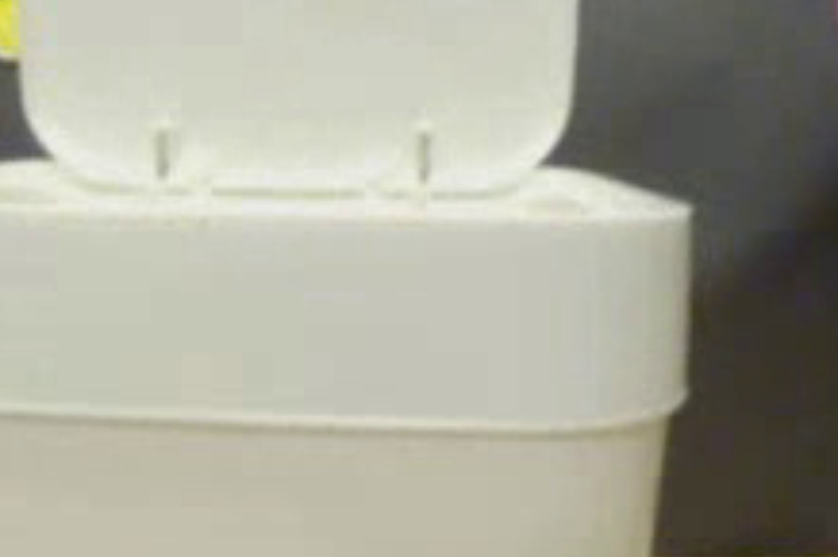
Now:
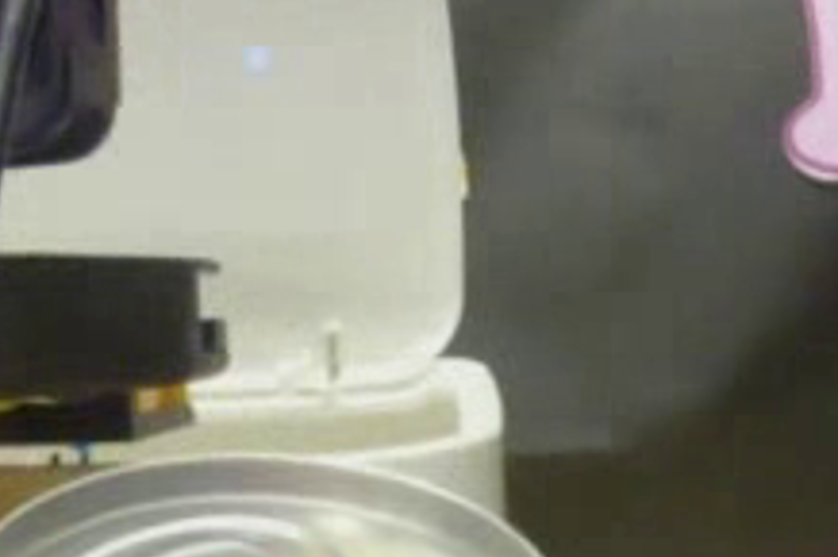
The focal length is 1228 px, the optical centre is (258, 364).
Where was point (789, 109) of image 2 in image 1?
out of view
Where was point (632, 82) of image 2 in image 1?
out of view
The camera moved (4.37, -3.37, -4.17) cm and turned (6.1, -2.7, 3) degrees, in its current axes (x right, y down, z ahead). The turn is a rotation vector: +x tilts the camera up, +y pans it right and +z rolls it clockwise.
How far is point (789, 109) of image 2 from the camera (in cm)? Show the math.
Same point in image 1: out of view, so can't triangulate
Depth by eye: about 70.8 cm
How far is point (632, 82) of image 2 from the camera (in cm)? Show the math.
Same point in image 1: out of view, so can't triangulate
Depth by eye: about 74.0 cm
